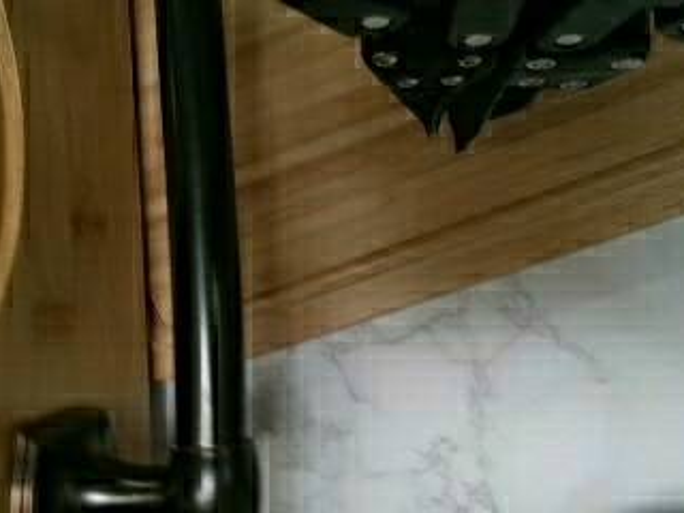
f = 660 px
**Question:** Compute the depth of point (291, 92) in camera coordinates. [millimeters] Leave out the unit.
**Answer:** 279

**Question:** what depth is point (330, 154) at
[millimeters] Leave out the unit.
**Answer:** 274

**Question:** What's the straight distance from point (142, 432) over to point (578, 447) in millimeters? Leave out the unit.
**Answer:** 168

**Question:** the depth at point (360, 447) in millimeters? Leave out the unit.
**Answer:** 273

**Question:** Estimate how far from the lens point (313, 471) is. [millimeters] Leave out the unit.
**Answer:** 276

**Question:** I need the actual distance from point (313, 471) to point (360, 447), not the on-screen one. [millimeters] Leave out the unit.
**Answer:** 22

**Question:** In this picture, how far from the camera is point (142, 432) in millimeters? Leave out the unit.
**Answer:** 255

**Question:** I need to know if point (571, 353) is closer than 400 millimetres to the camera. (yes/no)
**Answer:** Yes

